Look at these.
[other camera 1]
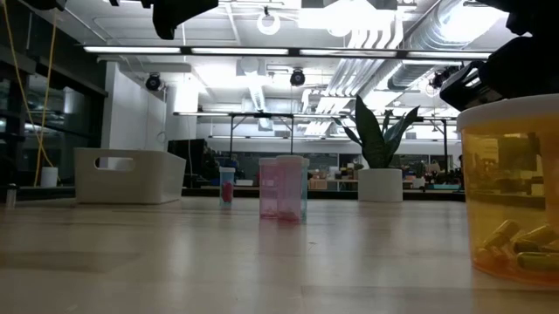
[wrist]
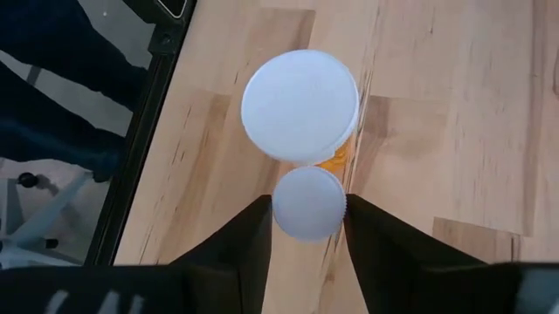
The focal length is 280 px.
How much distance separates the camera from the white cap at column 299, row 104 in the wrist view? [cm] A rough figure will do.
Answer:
about 10 cm
